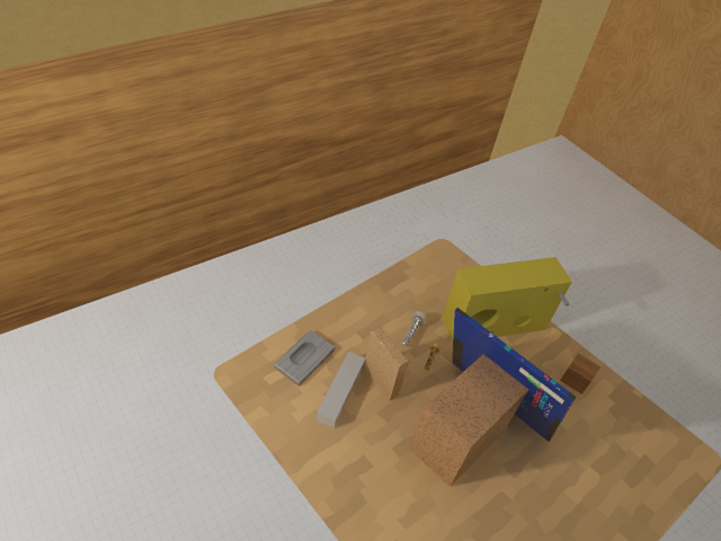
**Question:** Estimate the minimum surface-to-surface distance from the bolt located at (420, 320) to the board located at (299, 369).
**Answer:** 7.9 centimeters

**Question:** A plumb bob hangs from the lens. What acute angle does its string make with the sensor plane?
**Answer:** 47 deg

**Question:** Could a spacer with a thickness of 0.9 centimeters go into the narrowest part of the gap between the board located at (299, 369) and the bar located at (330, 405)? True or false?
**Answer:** True

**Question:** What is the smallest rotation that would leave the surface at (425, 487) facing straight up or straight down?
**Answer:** 0 deg

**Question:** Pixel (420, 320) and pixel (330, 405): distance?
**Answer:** 17.0 centimeters

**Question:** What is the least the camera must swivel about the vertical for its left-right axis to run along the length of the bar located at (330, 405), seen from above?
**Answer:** 68 deg

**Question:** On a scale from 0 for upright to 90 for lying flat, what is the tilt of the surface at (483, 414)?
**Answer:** 90 deg

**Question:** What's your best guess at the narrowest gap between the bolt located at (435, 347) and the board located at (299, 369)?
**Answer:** 10.7 centimeters

